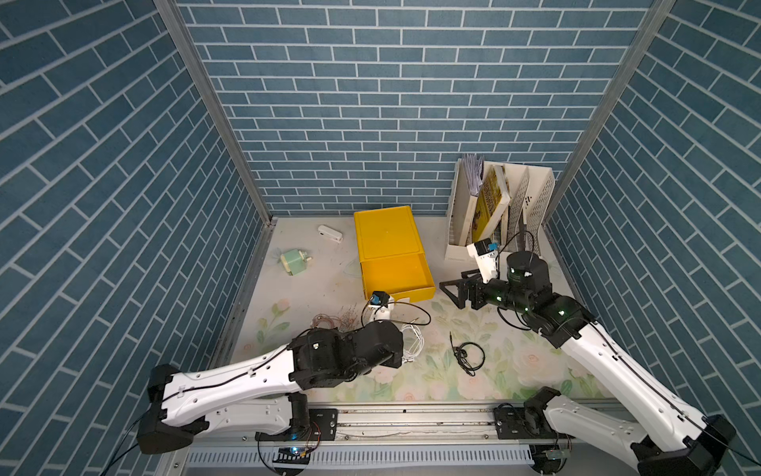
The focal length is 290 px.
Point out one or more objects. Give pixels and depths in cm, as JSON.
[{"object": "white stapler", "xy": [324, 231], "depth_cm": 115.1}, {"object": "green manual pencil sharpener", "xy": [295, 260], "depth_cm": 99.7}]
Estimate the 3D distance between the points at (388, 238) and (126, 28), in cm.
74.2
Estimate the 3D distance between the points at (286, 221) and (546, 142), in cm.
104.4
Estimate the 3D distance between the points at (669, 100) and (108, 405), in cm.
139.8
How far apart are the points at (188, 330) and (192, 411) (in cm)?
47.8
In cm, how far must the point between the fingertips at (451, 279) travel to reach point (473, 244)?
12.2
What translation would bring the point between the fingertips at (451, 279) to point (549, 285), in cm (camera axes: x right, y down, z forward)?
15.1, -1.0, -17.4
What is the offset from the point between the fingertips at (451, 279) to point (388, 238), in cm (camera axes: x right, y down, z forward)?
-16.0, -10.2, 15.4
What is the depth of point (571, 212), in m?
1.100
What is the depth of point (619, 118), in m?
0.870
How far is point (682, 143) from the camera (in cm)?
67.8
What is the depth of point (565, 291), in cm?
102.6
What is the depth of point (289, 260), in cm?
99.5
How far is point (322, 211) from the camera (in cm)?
125.3
